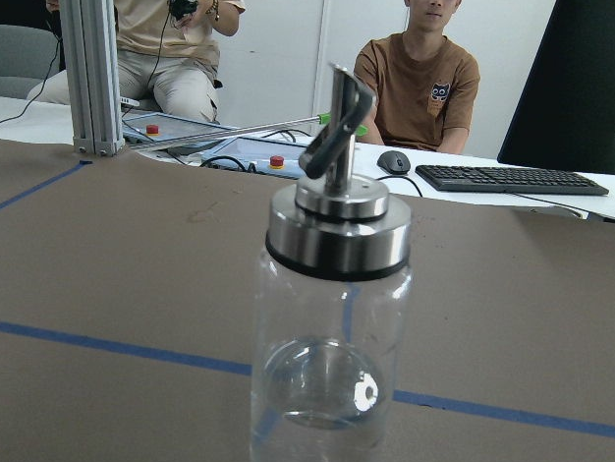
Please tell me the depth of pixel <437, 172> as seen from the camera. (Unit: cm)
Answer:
108
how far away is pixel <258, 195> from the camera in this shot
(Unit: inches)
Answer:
24
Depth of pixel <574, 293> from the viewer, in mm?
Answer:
454
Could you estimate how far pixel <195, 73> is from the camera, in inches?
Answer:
63
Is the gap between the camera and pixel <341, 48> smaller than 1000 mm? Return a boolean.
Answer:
False
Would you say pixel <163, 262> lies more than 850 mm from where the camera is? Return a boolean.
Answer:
False
